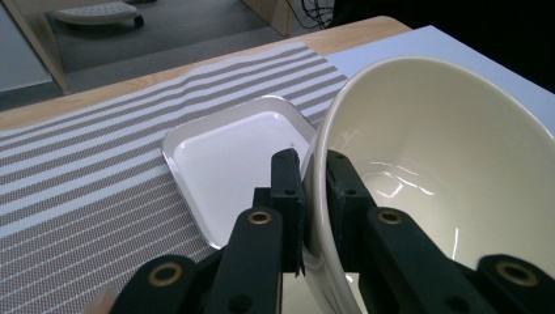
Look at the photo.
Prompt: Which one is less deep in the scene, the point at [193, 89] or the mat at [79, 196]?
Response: the mat at [79, 196]

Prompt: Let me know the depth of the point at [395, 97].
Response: ~14.6 centimeters

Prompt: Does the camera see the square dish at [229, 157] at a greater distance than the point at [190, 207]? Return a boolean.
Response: true

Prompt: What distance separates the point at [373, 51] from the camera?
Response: ~45.2 centimeters

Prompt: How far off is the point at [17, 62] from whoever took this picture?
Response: ~105.8 centimeters

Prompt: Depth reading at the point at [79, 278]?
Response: ~21.2 centimeters

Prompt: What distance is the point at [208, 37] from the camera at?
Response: ~157.3 centimeters

